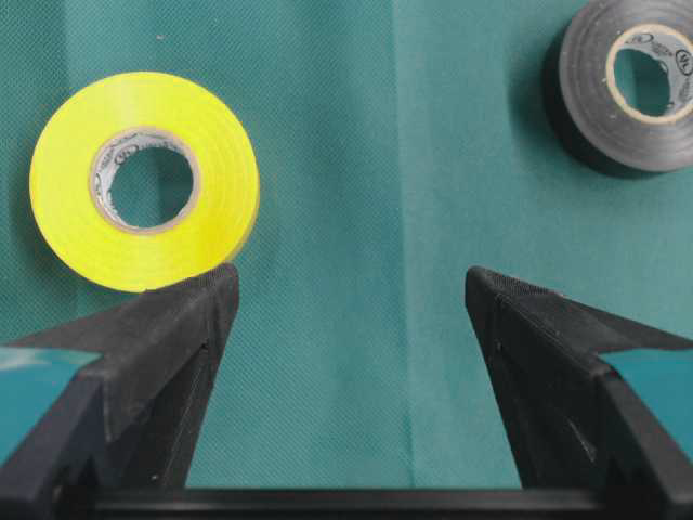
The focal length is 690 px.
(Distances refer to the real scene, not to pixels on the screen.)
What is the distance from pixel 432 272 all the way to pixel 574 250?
0.181 ft

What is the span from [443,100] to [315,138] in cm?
5.1

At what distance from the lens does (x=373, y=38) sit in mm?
258

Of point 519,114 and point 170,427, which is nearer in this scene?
point 170,427

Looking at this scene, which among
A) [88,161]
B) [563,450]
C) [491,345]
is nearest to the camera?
[563,450]

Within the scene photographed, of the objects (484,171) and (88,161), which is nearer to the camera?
(88,161)

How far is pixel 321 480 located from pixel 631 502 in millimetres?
173

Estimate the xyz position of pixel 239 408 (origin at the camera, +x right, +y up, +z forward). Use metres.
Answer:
(-0.034, -0.054, 0.243)

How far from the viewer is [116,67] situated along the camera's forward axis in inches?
9.74

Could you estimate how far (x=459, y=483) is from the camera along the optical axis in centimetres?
24.8

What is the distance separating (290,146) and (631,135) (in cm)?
12.2

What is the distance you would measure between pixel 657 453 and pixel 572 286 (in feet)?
0.590

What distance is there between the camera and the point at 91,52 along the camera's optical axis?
0.809 ft

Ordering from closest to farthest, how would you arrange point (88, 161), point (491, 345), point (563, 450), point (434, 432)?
point (563, 450)
point (491, 345)
point (88, 161)
point (434, 432)

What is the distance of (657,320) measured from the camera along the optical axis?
10.24 inches

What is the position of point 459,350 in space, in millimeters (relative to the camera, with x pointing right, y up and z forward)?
(46, -35, 252)

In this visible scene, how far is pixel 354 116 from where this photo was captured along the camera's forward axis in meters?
0.255

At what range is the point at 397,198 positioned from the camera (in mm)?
255

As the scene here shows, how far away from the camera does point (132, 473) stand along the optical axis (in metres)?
0.114

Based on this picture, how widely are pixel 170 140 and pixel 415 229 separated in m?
0.093

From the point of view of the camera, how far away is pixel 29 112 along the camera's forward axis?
243 mm

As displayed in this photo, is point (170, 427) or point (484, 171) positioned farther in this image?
point (484, 171)

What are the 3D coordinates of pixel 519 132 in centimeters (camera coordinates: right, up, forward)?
(7.0, 4.7, 26.1)
